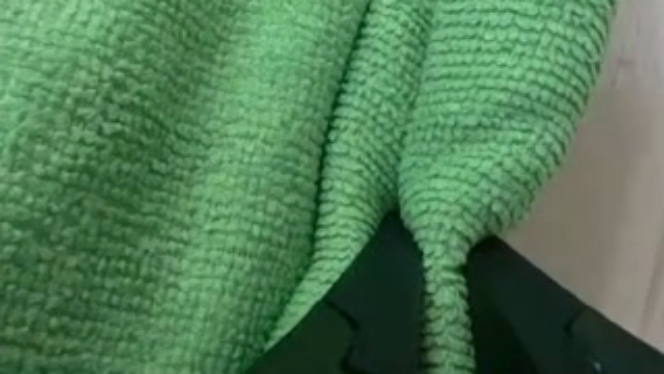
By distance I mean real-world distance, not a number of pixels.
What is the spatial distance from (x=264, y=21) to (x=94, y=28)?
0.090ft

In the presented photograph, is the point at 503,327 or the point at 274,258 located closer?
the point at 503,327

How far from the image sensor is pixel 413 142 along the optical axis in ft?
0.328

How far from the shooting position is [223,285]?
3.95 inches

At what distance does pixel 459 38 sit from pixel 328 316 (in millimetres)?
48

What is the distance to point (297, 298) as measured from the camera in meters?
0.105

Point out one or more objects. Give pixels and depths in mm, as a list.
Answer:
- lime towel (438, 266): 90 mm

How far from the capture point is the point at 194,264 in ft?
0.329

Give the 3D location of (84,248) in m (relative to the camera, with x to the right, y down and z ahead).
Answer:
(-0.033, 0.008, 0.094)

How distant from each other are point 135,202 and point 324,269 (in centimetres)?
2.9

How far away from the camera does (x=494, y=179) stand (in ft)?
0.303

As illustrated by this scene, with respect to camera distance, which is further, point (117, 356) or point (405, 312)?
point (117, 356)

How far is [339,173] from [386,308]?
0.118ft

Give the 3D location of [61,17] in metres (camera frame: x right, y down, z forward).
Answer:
(-0.037, -0.023, 0.094)

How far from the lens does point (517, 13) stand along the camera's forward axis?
0.096 meters

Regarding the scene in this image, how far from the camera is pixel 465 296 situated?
0.085 m

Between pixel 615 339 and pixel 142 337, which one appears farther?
pixel 142 337

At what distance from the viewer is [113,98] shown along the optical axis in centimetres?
9.5
